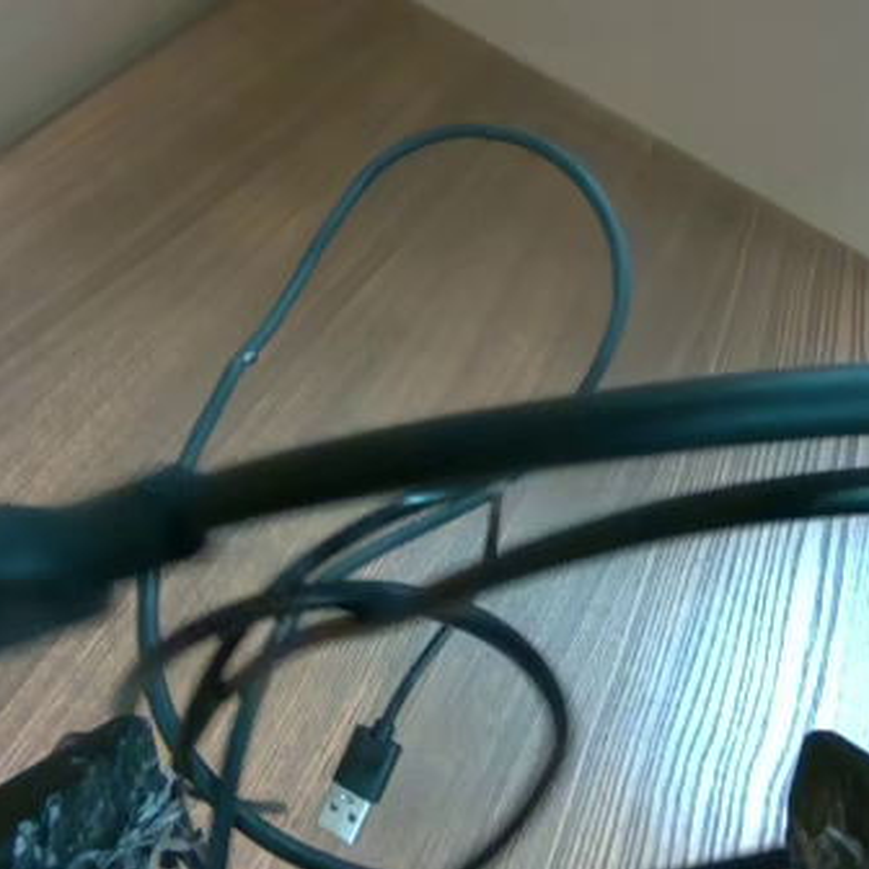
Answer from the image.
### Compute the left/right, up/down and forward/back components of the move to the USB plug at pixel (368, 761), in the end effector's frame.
6.1 centimetres left, then 25.3 centimetres down, then 24.9 centimetres forward

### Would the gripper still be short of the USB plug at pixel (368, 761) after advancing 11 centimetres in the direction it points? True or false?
true

